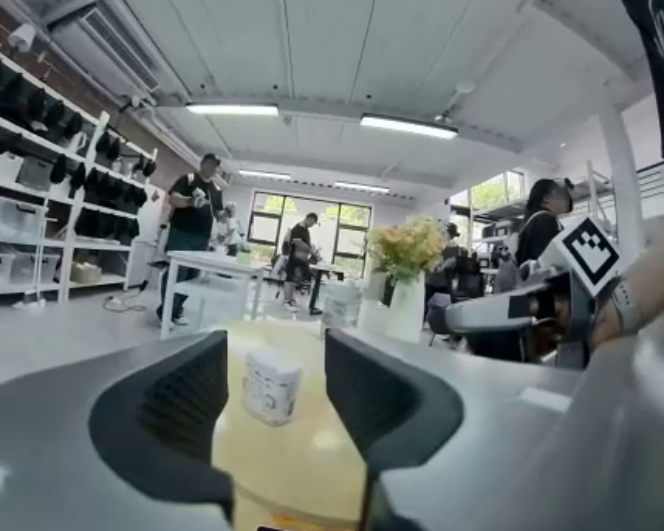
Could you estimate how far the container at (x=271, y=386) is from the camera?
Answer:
25.4 cm.
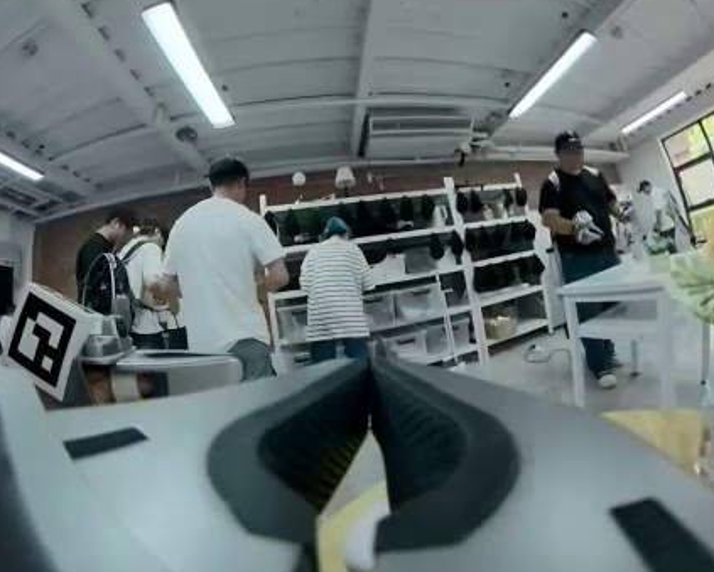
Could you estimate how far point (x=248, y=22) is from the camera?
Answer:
118.8 cm.
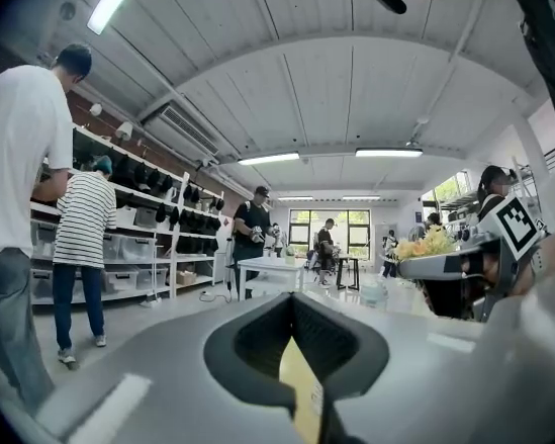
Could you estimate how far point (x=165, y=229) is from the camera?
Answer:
208.2 cm.
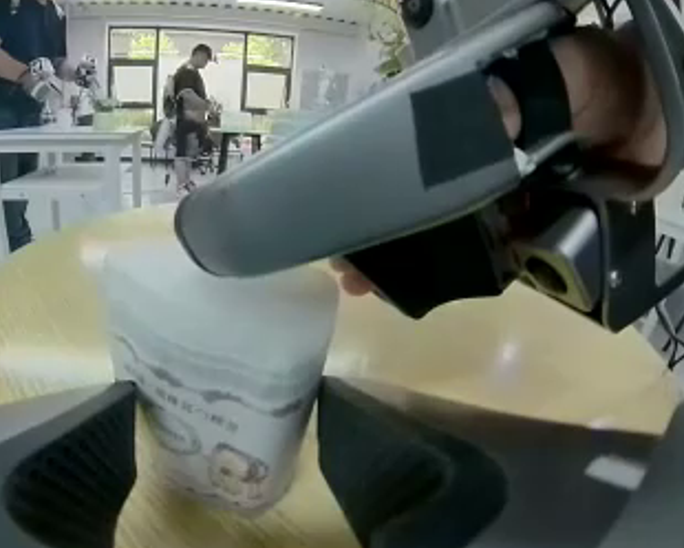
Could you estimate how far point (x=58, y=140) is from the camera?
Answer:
85.2 cm.
